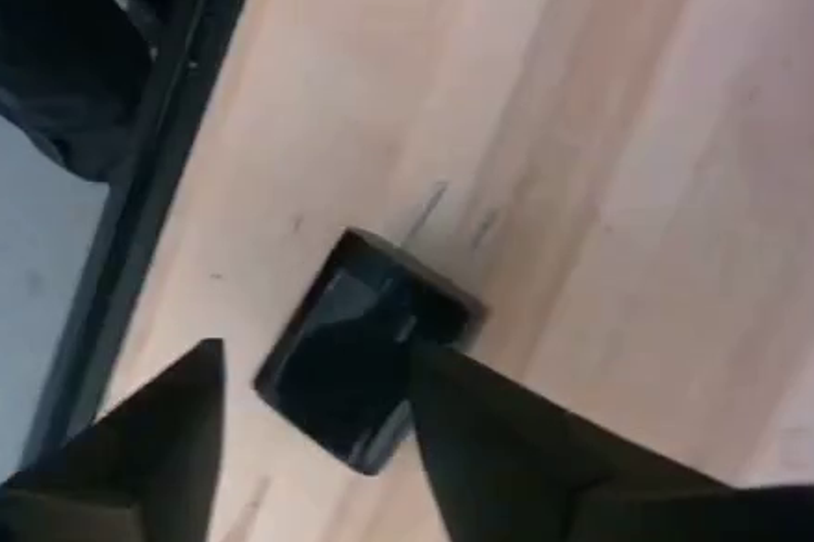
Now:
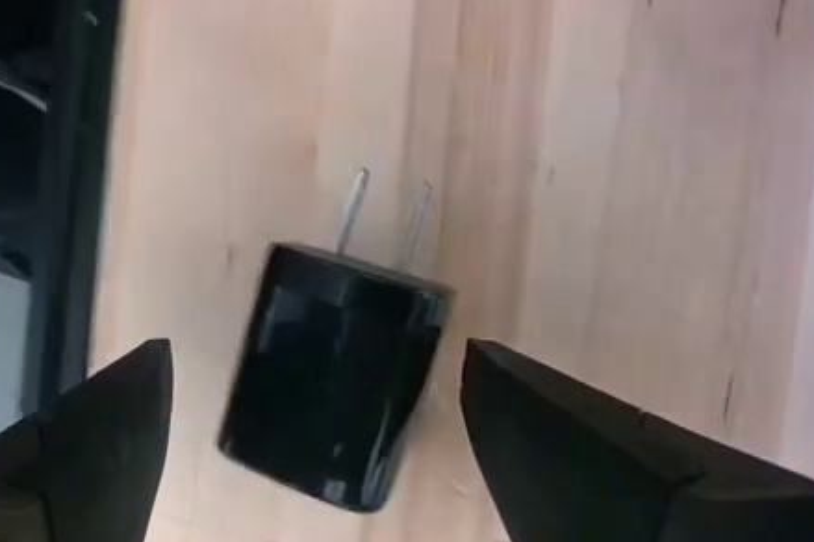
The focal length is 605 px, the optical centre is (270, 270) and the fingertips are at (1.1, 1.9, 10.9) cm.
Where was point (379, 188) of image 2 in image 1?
[449, 202]
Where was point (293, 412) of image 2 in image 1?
[324, 377]
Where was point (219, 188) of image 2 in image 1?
[304, 163]
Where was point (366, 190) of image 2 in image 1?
[439, 200]
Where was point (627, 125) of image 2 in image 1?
[690, 203]
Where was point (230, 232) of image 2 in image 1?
[303, 205]
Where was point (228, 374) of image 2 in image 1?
[278, 327]
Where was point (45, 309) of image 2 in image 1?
[117, 228]
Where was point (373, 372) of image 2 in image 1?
[402, 362]
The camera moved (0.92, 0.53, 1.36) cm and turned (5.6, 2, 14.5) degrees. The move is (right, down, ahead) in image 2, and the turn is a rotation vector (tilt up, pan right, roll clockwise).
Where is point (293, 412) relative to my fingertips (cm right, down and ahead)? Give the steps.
Match in image 1: (324, 377)
Lens distortion: small
Without the rotation = (324, 377) rotated by (-5.6, -2, -14.5) degrees = (337, 423)
Parallax in x = 337 - 293 = 44 px
Pixels from centre = 337 - 270 = 67 px
Depth = (focal length · move right - pixels from centre · move ahead) / parallax = (605 · 0.92 - 67 · 1.36) / 44 = (556.6 - 91.12) / 44 = 465.48 / 44 = 10.6 cm
Right of the camera = (x - centre x) · depth / focal length = (293 - 270) · 10.6 / 605 = 0.4 cm
Down from the camera = (y - centre y) · depth / focal length = (412 - 270) · 10.6 / 605 = 2.5 cm
Offset = (right, down, depth) - fingertips = (0.4, 2.5, 10.6) - (1.1, 1.9, 10.9) = (-0.7, 0.6, -0.3) cm
Would the fingertips close on that exact spot? yes
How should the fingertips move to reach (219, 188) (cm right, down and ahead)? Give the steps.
Match in image 1: (304, 163)
Lens distortion: small
Without the rotation = (304, 163) rotated by (-5.6, -2, -14.5) degrees = (263, 220)
Parallax in x = 263 - 219 = 44 px
Pixels from centre = 263 - 270 = -7 px
Depth = (focal length · move right - pixels from centre · move ahead) / parallax = (605 · 0.92 - (-7) · 1.36) / 44 = (556.6 - (-9.52)) / 44 = 566.12 / 44 = 12.9 cm
Right of the camera = (x - centre x) · depth / focal length = (219 - 270) · 12.9 / 605 = -1.1 cm
Down from the camera = (y - centre y) · depth / focal length = (188 - 270) · 12.9 / 605 = -1.7 cm
Offset = (right, down, depth) - fingertips = (-1.1, -1.7, 12.9) - (1.1, 1.9, 10.9) = (-2.2, -3.6, 2.0) cm
Would the fingertips close on that exact spot? no
